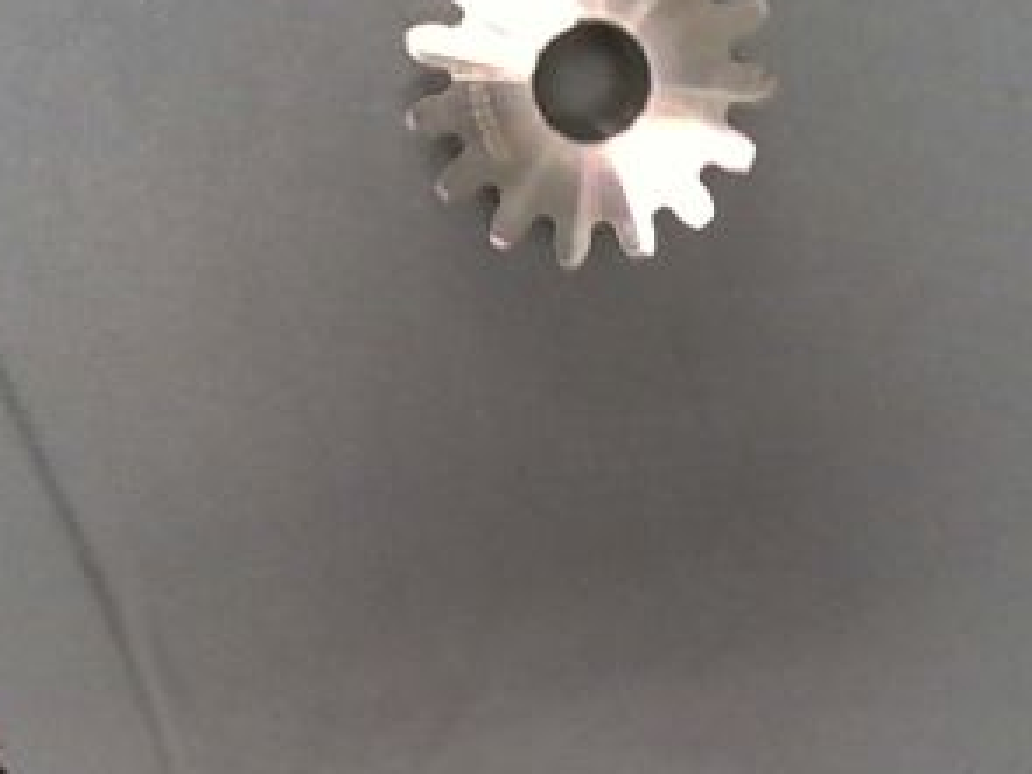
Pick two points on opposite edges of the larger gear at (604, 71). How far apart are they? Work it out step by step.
Actual size ≈ 4.3 cm
Opposite edges: (451, 78), (755, 65)
Size in pixels = sqrt((755 - 451)^2 + (78 - 65)^2) = 304 px
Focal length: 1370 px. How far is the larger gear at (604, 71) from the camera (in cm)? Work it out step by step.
Distance from the camera = focal length * actual size / size in pixels = 1370 * 4.3 / 304 = 19.4 cm
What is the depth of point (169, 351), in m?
0.228
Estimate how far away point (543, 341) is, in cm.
23.5
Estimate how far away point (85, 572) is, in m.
0.242
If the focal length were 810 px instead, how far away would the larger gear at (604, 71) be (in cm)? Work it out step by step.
Distance from the camera = focal length * actual size / size in pixels = 810 * 4.3 / 304 = 11.5 cm
